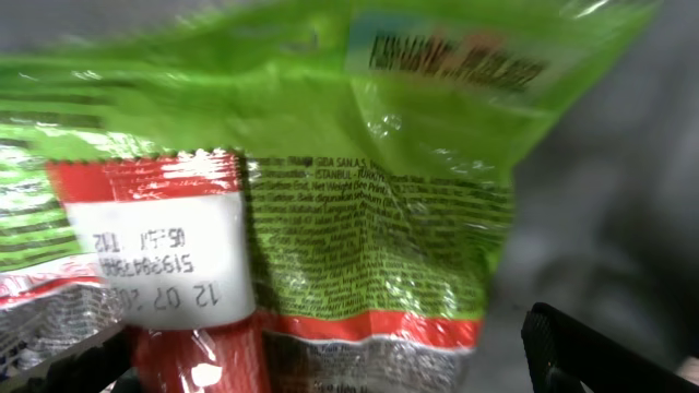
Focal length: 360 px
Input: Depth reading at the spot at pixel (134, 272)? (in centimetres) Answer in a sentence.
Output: The range from the camera to the spot at pixel (134, 272) is 6.9 cm.
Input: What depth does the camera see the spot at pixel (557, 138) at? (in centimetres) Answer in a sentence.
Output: In this image, the depth of the spot at pixel (557, 138) is roughly 8.3 cm.
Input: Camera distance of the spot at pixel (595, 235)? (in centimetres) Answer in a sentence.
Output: The photo places the spot at pixel (595, 235) at a depth of 9.2 cm.
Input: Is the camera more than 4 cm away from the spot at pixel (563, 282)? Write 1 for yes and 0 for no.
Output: 1
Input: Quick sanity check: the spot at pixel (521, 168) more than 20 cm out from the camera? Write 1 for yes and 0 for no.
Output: 0
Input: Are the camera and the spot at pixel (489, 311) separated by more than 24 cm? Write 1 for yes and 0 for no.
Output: 0
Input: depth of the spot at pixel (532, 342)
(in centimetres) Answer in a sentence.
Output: The estimated depth of the spot at pixel (532, 342) from the camera is 9.2 cm.
